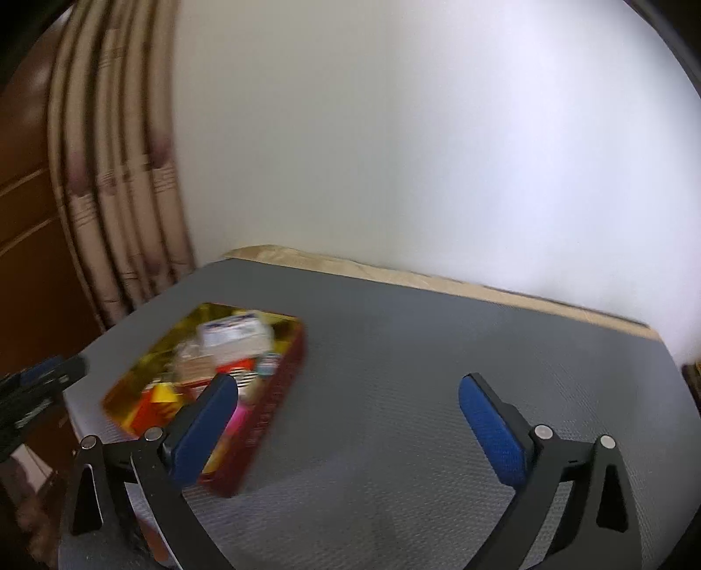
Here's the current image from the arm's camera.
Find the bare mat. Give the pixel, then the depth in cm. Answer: [416, 350], 36 cm
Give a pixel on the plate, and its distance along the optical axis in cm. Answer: Not in view
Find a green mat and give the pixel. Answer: No green mat in this image
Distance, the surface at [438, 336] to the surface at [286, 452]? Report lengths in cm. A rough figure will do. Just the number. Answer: 27
